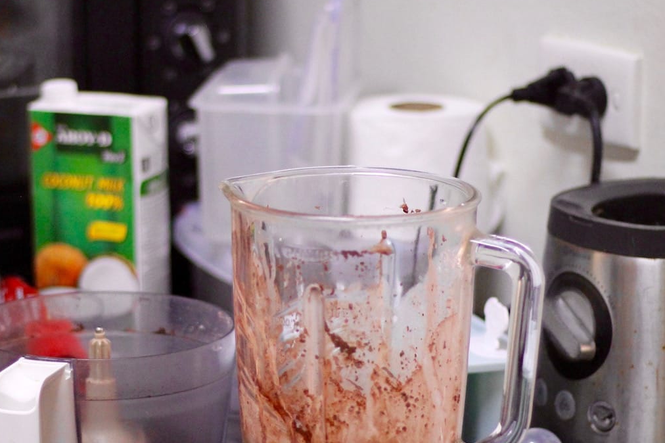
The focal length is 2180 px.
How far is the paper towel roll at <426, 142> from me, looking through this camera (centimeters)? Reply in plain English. It's roughly 170 centimeters from the lens.
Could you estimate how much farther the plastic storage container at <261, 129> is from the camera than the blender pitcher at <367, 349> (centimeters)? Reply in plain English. Something like 46 centimeters.
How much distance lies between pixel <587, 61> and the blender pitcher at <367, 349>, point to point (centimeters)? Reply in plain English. Roughly 45 centimeters.
